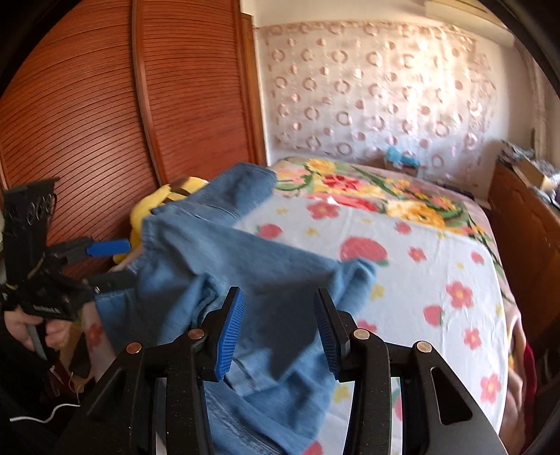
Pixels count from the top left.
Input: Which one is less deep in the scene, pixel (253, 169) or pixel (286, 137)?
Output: pixel (253, 169)
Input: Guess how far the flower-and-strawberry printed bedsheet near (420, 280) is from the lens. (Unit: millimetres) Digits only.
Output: 257
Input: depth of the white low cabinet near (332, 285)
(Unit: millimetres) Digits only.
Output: No white low cabinet in view.
